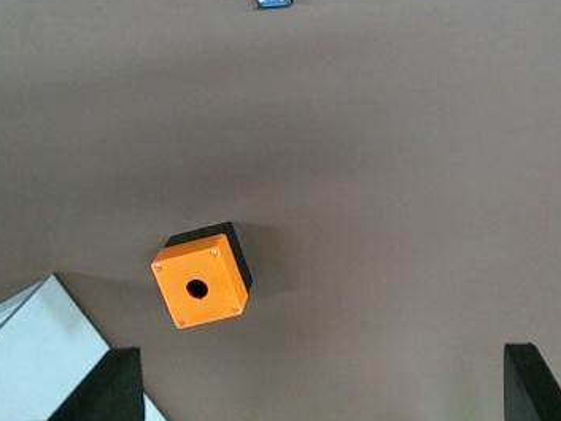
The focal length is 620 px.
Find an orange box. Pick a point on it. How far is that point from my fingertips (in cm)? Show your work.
Where the fingertips would meet: pixel (324, 356), depth: about 16.4 cm
Orange box: pixel (199, 269), depth: about 61.1 cm
Forward = object depth - fingertip depth = 61.1 - 16.4 = 44.7 cm
Right of the fingertips: about -15.4 cm
Down from the fingertips: about 7.6 cm
Total distance = sqrt(forward^2 + right^2 + down^2) = sqrt(44.7^2 + (-15.4)^2 + 7.6^2) = 47.9 cm
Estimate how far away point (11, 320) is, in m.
0.589
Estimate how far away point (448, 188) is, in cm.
64.9
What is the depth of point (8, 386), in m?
0.544
